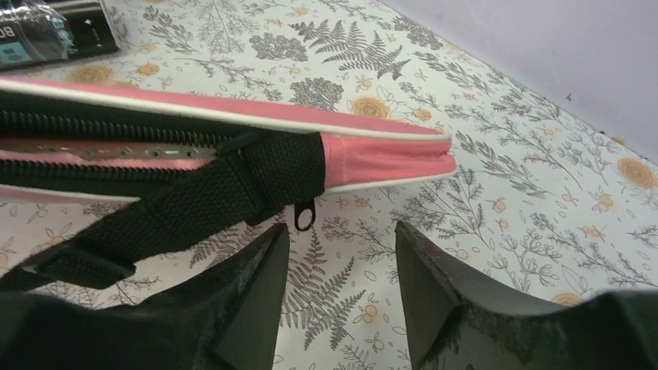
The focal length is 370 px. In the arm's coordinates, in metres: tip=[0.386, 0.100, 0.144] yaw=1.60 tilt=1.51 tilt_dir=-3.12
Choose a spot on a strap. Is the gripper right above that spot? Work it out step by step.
Strap: at (264, 176)
Going straight down, the gripper lands at: (340, 231)
Error right in the picture ≈ -0.027 m
Error up in the picture ≈ -0.005 m (measured parallel to the ground, though from here the point appears above the landing spot)
Picture right, in the arm's axes = (cos(yaw), sin(yaw)) = (cos(1.60), sin(1.60)) = (-0.029, 1.000)
Picture up, in the arm's axes = (-sin(yaw), cos(yaw)) = (-1.000, -0.029)
Move = error right * picture right + error up * picture up = -0.027 * (-0.029, 1.000) + (-0.005) * (-1.000, -0.029) = (0.006, -0.027) m
New position = tip + move = (0.386, 0.100) + (0.006, -0.027) = (0.392, 0.073) m
Distance to move = sqrt(0.006^2 + (-0.027)^2) = 0.028 m
Lined up (within 0.02 m)? 0.028 >= 0.02, so no
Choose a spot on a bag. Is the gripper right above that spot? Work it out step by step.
Bag: at (196, 178)
Going straight down, the gripper lands at: (340, 231)
Error right in the picture ≈ -0.046 m
Error up in the picture ≈ -0.010 m (measured parallel to the ground, though from here the point appears above the landing spot)
Picture right, in the arm's axes = (cos(yaw), sin(yaw)) = (cos(1.60), sin(1.60)) = (-0.029, 1.000)
Picture up, in the arm's axes = (-sin(yaw), cos(yaw)) = (-1.000, -0.029)
Move = error right * picture right + error up * picture up = -0.046 * (-0.029, 1.000) + (-0.010) * (-1.000, -0.029) = (0.011, -0.046) m
New position = tip + move = (0.386, 0.100) + (0.011, -0.046) = (0.397, 0.054) m
Distance to move = sqrt(0.011^2 + (-0.046)^2) = 0.047 m
Lined up (within 0.02 m)? 0.047 >= 0.02, so no
